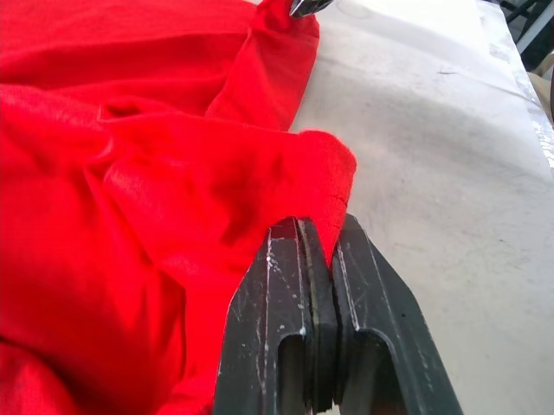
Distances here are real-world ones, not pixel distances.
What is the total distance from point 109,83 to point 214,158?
125 millimetres

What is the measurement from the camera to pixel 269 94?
0.207 meters

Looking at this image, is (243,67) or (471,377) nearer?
(471,377)

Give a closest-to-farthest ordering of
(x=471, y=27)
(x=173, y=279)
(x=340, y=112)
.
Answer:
1. (x=173, y=279)
2. (x=340, y=112)
3. (x=471, y=27)

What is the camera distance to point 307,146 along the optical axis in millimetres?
95

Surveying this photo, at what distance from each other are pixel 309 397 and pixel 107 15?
282mm

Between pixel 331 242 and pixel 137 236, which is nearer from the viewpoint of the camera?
pixel 331 242

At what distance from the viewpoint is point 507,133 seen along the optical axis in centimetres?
28.7

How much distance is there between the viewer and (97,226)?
0.122 m

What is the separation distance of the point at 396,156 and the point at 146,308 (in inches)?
7.44

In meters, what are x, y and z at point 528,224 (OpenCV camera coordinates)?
(0.162, 0.011, 0.216)

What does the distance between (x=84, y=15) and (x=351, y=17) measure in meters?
0.278

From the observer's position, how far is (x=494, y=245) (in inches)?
7.79

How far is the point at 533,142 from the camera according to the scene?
0.286 meters

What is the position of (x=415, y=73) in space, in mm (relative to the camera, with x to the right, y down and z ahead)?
(133, -130, 327)

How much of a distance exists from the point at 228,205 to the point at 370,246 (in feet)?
0.172

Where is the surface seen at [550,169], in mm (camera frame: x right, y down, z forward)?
(216, -30, 265)

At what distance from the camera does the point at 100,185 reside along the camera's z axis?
126 mm

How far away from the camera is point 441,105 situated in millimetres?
296

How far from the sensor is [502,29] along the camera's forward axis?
0.457 meters

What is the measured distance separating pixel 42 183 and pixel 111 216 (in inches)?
1.36

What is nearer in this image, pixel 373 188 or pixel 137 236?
pixel 137 236

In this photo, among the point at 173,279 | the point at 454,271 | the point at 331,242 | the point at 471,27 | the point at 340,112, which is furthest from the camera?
the point at 471,27
